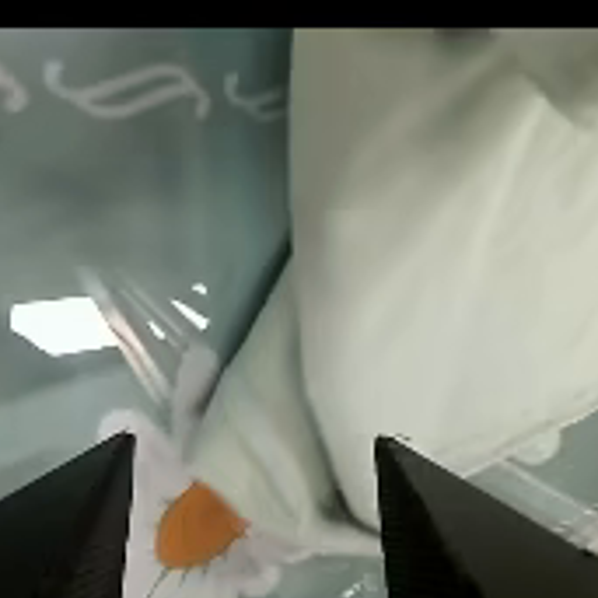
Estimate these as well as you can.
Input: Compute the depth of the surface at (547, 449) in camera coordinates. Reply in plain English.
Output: The surface at (547, 449) sits about 37.2 cm away.
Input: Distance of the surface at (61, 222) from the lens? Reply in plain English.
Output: Around 15.3 cm.
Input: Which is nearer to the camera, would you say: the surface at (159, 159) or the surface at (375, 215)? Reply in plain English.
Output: The surface at (159, 159) is nearer the lens.
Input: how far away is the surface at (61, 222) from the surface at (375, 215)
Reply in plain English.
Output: 8.0 cm or so.
